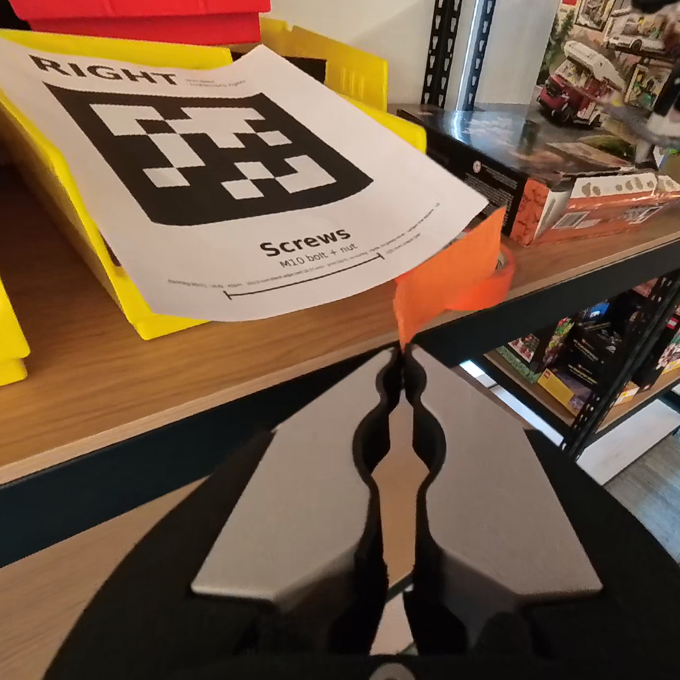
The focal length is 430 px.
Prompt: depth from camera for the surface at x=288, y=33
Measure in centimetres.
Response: approx. 74.5 cm

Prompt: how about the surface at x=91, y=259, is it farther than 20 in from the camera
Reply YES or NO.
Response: NO

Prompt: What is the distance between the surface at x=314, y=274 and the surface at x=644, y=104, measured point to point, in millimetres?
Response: approx. 752 mm

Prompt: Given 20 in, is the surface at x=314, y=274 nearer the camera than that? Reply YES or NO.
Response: YES

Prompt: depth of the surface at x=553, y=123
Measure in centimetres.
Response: approx. 83.5 cm

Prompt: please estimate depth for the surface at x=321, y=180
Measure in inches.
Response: approx. 12.7 in

